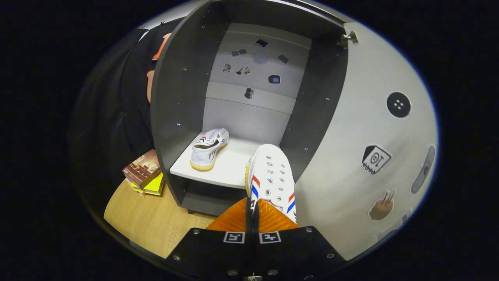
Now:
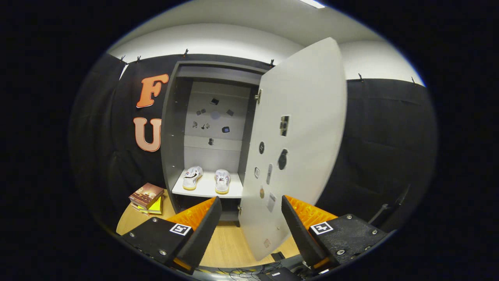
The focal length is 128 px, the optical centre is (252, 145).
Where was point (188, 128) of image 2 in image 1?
[216, 72]
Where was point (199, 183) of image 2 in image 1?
[220, 158]
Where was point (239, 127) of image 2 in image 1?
[295, 80]
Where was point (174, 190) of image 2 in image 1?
[173, 169]
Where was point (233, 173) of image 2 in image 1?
[275, 145]
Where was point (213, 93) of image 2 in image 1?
[261, 35]
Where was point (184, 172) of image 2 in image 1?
[199, 137]
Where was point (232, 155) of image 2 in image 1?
[277, 119]
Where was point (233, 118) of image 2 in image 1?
[287, 66]
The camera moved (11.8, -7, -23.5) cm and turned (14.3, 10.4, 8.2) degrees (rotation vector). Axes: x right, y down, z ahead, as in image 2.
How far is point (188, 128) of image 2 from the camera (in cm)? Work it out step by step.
Same point in image 1: (216, 72)
Lens distortion: too large to triangulate
Estimated depth: about 64.5 cm
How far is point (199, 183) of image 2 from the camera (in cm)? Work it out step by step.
Same point in image 1: (220, 158)
Lens distortion: too large to triangulate
Estimated depth: about 56.7 cm
